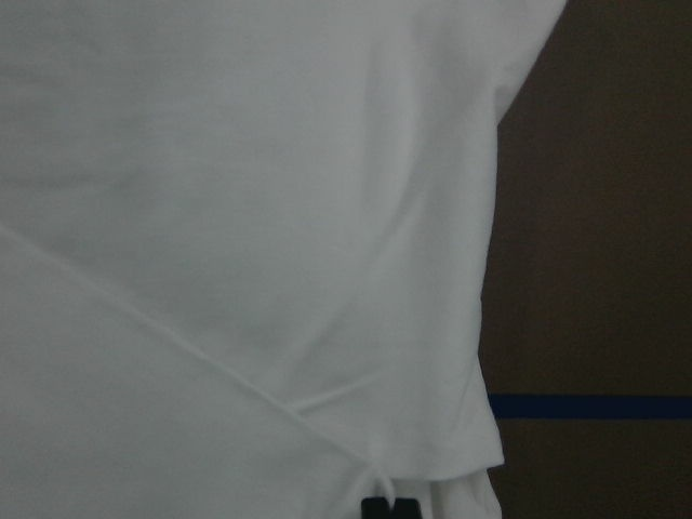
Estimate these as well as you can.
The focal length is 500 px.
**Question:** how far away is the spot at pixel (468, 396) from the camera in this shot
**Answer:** 18.3 centimeters.

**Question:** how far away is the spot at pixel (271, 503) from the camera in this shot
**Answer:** 17.8 centimeters.

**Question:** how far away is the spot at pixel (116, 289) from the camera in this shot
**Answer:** 18.0 centimeters.

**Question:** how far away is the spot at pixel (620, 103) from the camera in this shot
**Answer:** 24.7 centimeters.

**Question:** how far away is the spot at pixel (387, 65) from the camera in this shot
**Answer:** 22.2 centimeters.

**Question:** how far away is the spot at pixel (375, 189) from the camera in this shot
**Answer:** 21.0 centimeters.

